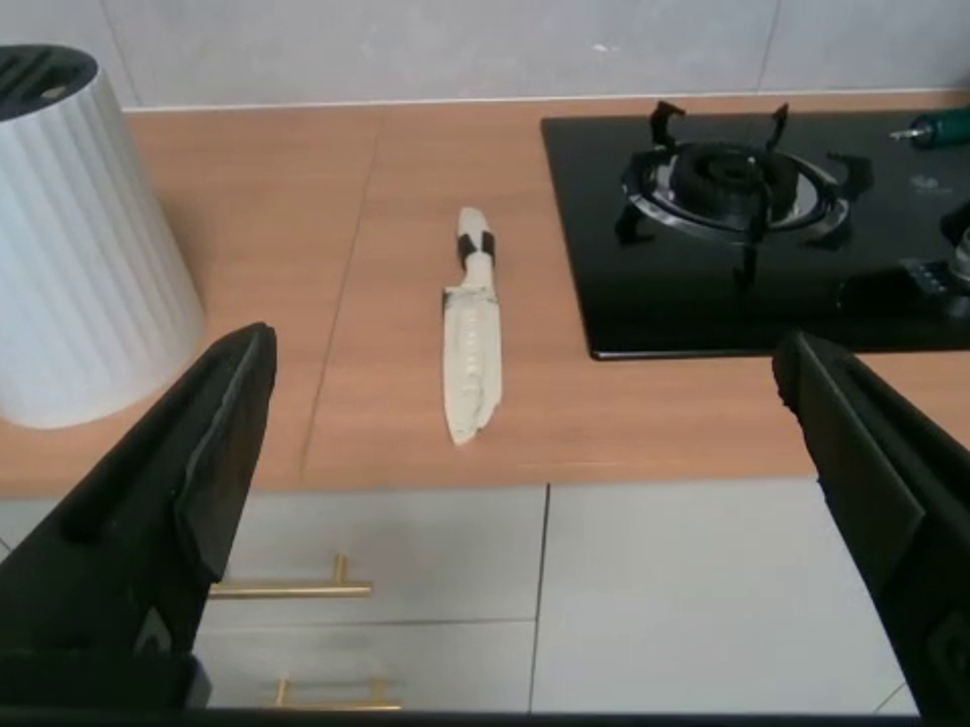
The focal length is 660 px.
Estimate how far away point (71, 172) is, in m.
0.348
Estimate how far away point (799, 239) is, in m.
0.582
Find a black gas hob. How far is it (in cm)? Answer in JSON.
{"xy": [760, 225], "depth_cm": 58.7}
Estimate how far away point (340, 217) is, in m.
0.619
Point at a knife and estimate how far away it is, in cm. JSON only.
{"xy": [473, 336], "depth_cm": 47.4}
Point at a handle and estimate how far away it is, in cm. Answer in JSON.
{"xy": [245, 588], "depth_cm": 49.0}
